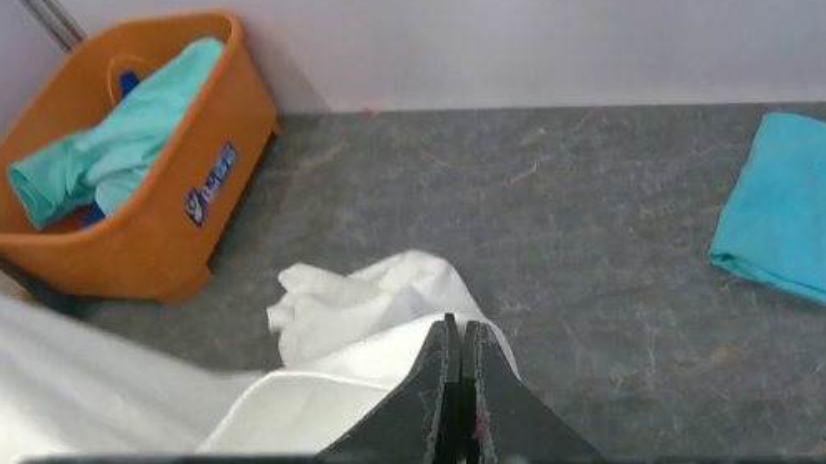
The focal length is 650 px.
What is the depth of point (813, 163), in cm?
66.2
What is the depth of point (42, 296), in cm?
79.7
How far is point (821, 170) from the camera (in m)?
0.656
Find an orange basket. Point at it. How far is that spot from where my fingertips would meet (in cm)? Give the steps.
Where the fingertips would meet: at (463, 333), depth ≈ 14.9 cm
Orange basket: at (147, 250), depth ≈ 71.3 cm
Forward = object depth - fingertip depth = 71.3 - 14.9 = 56.4 cm
Right of the fingertips ≈ -35.5 cm
Down from the fingertips ≈ -1.3 cm
Total distance = √(forward² + right² + down²) = √(56.4² + (-35.5)² + (-1.3)²) = 66.7 cm
